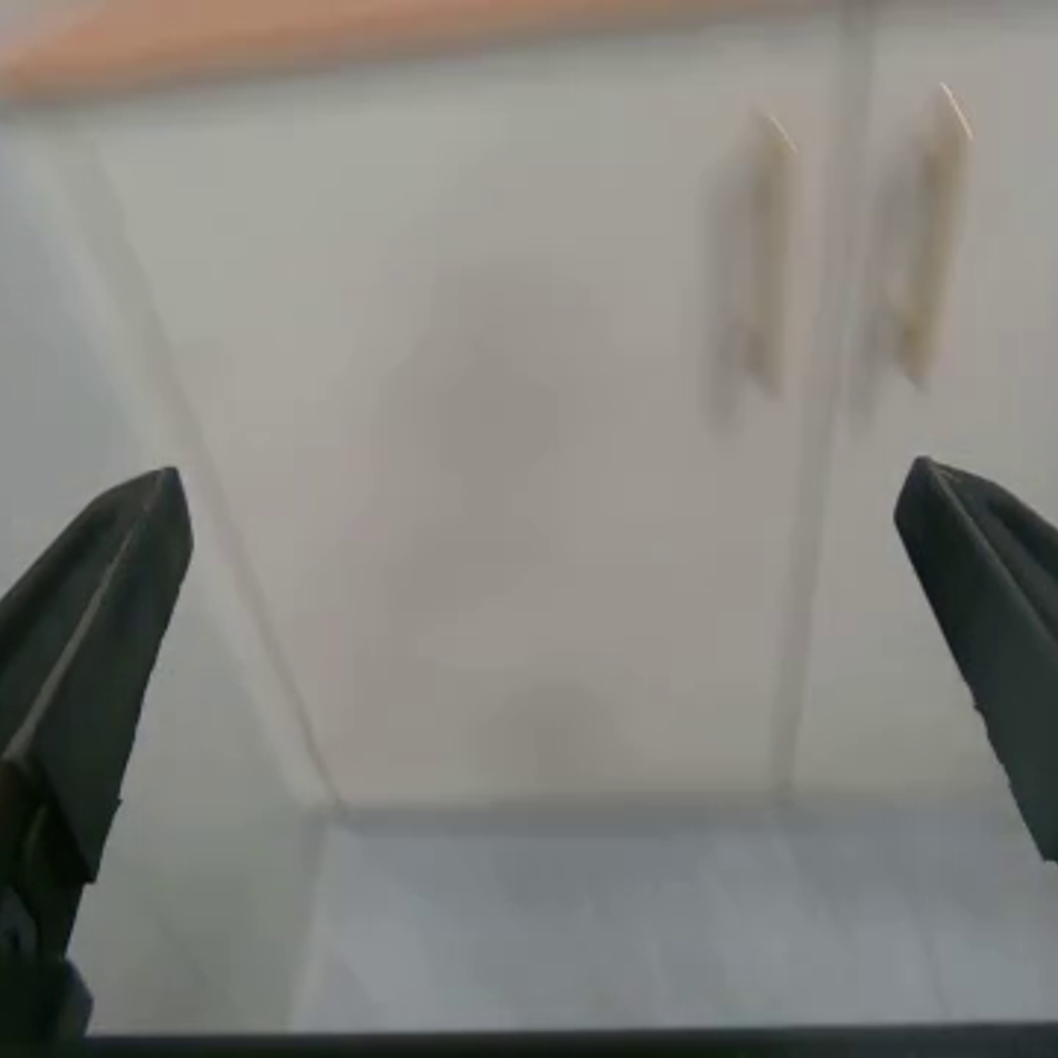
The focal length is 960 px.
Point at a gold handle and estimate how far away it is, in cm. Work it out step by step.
Location: (947, 136)
Opposite edges: (912, 376), (956, 100)
Apparent span = √((956 - 912)² + (376 - 100)²) = 279 px
True span ≈ 15.0 cm
Distance = focal length × true span / apparent span = 960 × 15.0 / 279 = 51.6 cm
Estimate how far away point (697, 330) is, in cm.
54.7
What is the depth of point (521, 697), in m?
0.768
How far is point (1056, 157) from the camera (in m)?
0.475
